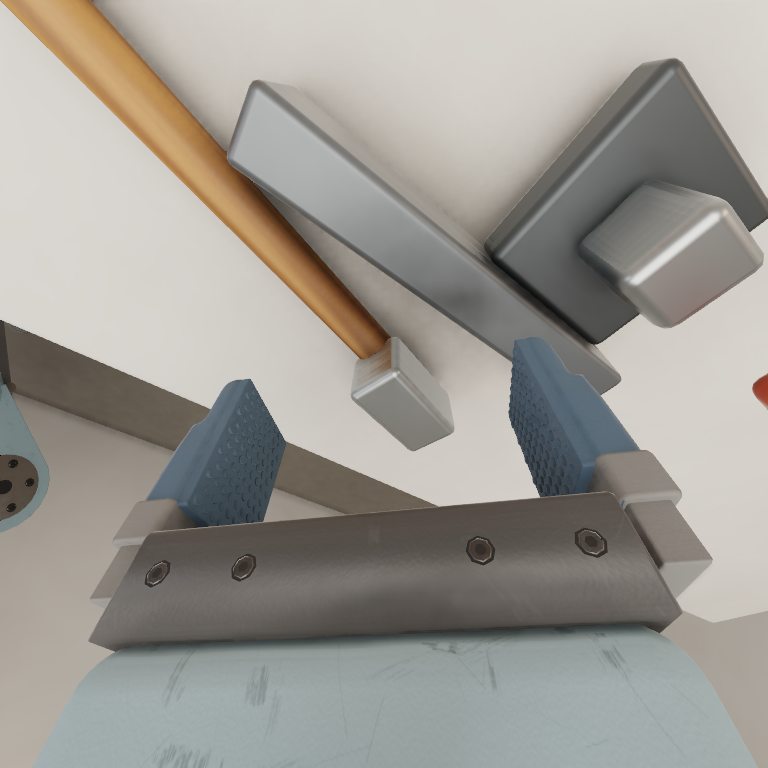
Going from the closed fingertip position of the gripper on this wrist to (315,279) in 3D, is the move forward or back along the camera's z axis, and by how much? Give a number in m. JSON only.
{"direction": "forward", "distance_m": 0.045}

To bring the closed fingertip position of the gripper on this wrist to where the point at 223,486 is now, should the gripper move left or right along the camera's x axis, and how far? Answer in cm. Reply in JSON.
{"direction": "left", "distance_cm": 4.8}

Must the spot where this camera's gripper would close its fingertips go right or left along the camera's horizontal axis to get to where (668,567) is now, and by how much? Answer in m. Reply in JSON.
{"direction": "right", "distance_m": 0.048}

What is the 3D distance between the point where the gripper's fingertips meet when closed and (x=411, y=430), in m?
0.08

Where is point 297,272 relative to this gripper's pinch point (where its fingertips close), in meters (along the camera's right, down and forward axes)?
(-0.045, -0.063, 0.042)

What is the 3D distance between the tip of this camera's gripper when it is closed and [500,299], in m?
0.07

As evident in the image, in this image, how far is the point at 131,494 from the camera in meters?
1.31

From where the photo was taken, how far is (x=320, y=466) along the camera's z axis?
1565 mm

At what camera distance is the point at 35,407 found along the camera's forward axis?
1.31m

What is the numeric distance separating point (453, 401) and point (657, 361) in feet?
0.49

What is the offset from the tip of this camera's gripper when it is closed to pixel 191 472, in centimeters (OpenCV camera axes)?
(-5.4, 1.9, -3.8)

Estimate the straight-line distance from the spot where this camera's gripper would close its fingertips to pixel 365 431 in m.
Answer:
0.17

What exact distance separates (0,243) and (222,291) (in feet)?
0.42

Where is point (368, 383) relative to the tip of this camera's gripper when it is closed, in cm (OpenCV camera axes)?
(-0.9, -0.6, 5.6)

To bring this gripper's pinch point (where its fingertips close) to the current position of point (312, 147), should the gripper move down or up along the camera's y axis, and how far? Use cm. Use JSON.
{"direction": "up", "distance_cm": 9.1}

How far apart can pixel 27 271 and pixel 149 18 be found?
0.17m

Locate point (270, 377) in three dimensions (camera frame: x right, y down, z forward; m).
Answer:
(-0.088, -0.005, 0.261)

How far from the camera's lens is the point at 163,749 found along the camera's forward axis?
0.146ft

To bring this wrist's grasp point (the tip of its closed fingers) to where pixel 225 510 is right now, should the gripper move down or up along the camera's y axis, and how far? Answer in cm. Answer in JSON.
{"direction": "down", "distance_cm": 3.2}

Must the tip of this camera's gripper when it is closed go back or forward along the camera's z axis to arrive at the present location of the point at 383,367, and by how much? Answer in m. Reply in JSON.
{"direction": "forward", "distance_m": 0.055}
